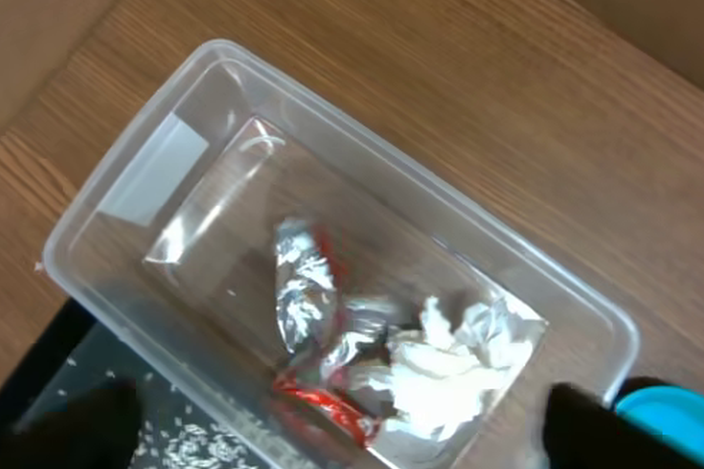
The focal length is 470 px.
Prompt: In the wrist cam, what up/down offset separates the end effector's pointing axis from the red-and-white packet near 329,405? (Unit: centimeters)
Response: Down 18.9 cm.

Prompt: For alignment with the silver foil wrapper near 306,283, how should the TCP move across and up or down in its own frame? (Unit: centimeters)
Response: Left 2.6 cm; down 10.7 cm.

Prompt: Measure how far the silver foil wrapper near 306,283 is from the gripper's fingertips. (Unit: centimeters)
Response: 24.3 cm.

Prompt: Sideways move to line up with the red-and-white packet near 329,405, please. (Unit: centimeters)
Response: Left 1.0 cm.

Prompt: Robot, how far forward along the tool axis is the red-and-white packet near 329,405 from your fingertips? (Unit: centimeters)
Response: 18.0 cm.

